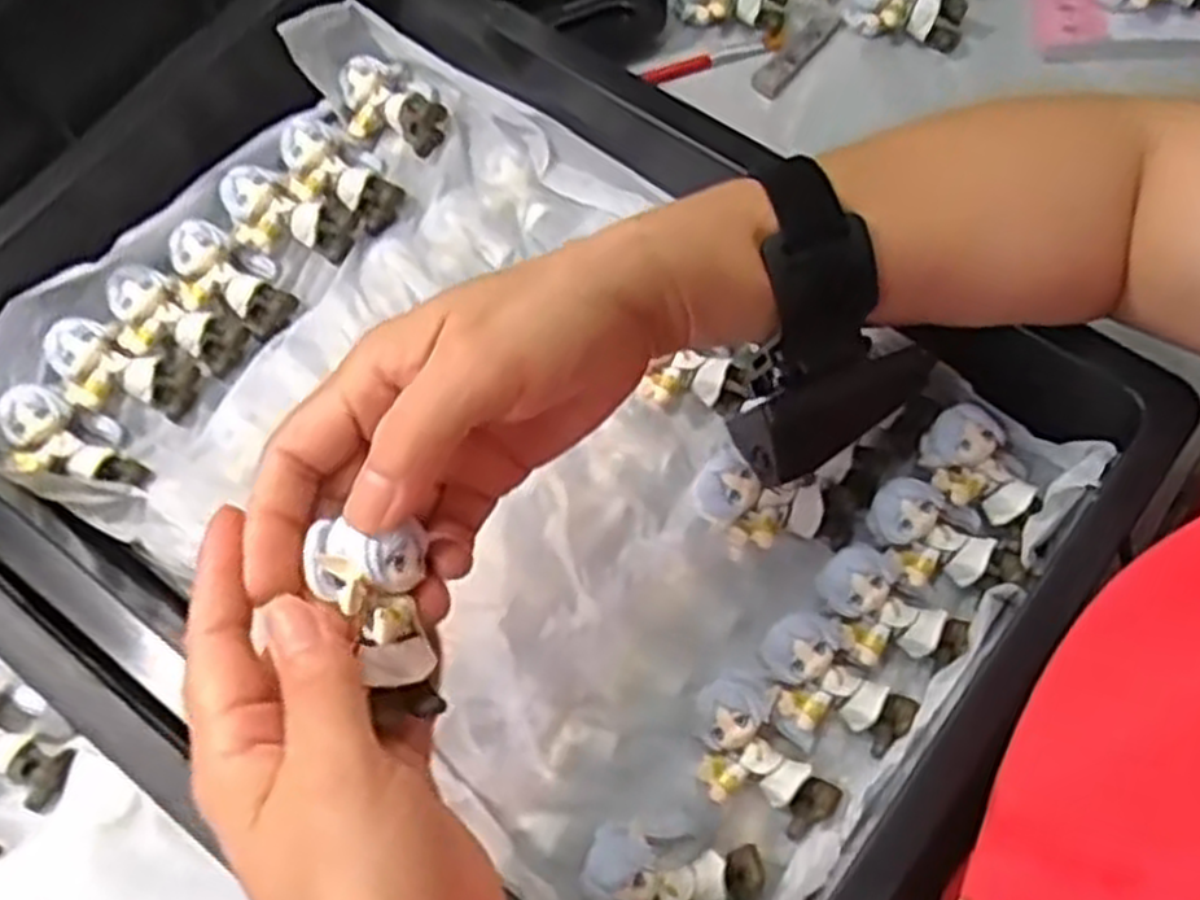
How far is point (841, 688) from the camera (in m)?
0.386
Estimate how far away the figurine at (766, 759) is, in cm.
38.4
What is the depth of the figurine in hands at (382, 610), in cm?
28.7
